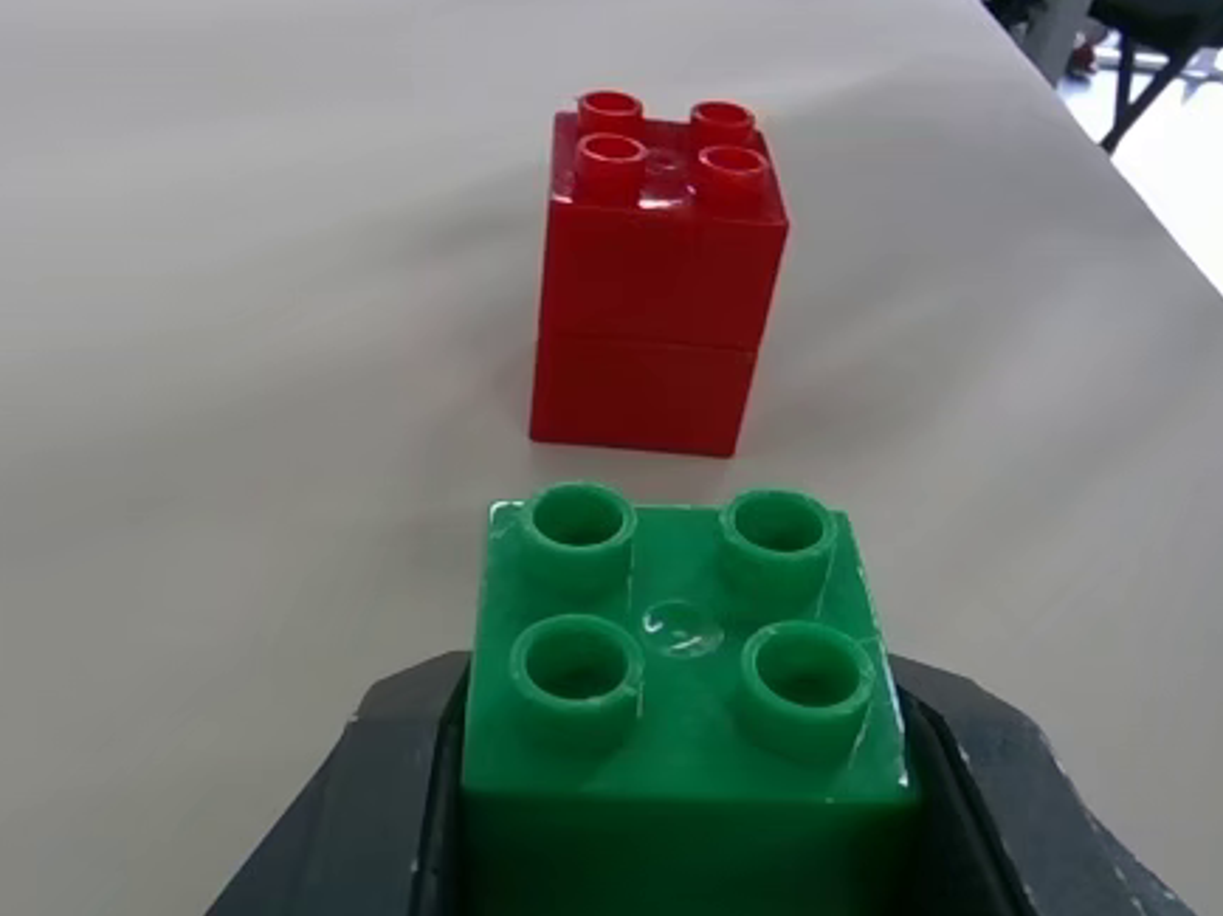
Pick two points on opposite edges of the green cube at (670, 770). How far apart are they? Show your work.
Actual span ≈ 3.0 cm
Opposite edges: (463, 767), (908, 774)
Apparent span = sqrt((908 - 463)^2 + (774 - 767)^2) = 445 px
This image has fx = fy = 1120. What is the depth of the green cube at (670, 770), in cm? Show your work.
Distance = focal length * actual span / apparent span = 1120 * 3.0 / 445 = 7.6 cm
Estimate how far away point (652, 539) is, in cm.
9.3
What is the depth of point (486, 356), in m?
0.186
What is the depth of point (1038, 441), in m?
0.181
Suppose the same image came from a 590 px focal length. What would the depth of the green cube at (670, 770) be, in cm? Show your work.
Distance = focal length * actual span / apparent span = 590 * 3.0 / 445 = 4.0 cm
